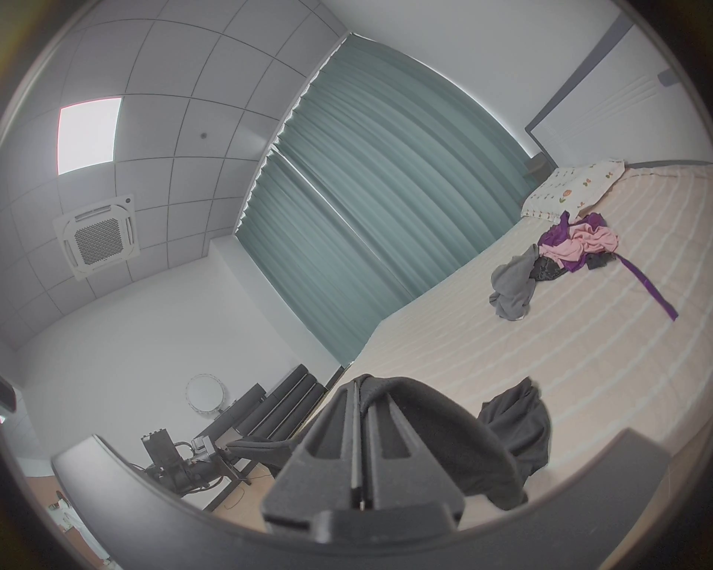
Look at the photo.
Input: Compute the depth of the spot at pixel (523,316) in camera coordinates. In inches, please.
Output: 18 in
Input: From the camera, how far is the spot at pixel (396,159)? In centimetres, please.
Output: 154 cm
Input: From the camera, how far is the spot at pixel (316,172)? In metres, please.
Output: 1.92 m
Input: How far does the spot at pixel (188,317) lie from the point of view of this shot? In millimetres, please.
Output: 2111 mm
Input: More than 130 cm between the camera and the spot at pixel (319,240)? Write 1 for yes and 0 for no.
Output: 1
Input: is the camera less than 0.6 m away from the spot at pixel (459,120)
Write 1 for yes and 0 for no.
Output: 0
